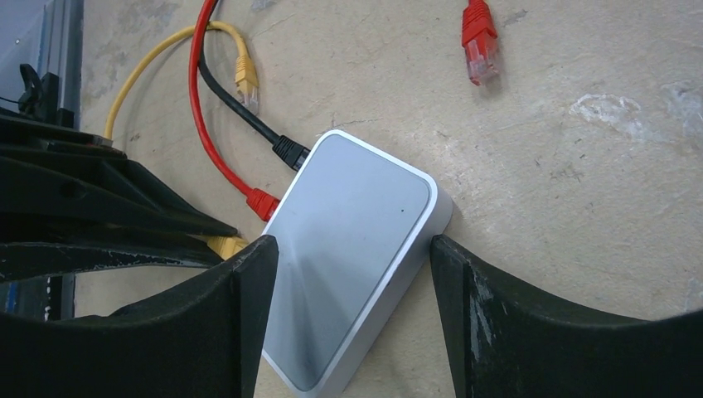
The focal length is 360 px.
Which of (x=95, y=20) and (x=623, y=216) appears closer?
(x=623, y=216)

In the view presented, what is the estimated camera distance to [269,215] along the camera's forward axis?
198 millimetres

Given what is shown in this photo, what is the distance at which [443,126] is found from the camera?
0.167 m

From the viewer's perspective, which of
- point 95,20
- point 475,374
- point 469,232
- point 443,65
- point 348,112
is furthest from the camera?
point 95,20

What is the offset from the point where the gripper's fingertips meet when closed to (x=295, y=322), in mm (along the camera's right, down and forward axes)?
(-25, 24, 5)

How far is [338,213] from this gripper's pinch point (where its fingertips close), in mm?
24

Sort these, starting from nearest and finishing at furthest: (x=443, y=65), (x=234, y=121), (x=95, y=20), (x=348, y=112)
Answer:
1. (x=443, y=65)
2. (x=348, y=112)
3. (x=234, y=121)
4. (x=95, y=20)

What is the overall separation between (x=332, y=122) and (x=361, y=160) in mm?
54

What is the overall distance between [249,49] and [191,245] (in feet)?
0.492

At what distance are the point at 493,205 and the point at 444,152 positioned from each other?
3.3 centimetres

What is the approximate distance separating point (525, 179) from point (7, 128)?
0.224 metres

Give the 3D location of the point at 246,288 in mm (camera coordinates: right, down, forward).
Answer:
(-34, 26, 108)

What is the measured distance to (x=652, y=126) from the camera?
127 mm

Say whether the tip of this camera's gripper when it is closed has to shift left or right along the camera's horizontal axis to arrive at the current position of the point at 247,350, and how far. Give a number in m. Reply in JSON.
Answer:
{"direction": "left", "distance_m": 0.032}

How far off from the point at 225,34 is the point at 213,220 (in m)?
0.165

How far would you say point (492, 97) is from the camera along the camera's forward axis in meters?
0.159

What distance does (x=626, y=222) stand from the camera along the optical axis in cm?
12.3

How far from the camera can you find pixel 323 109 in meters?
0.208

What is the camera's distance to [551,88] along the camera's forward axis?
147 millimetres

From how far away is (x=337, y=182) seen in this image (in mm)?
161

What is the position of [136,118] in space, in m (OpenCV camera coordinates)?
(-0.199, -0.077, 0.320)

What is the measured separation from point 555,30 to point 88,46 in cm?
50.8

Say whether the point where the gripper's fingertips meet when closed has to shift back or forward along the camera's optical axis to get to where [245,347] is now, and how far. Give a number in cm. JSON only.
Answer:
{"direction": "back", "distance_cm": 4.1}

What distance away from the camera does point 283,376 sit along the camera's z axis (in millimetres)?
149

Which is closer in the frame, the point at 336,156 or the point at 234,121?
the point at 336,156

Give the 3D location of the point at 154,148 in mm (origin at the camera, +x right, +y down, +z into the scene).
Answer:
(-165, -45, 290)

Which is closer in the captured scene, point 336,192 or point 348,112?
point 336,192
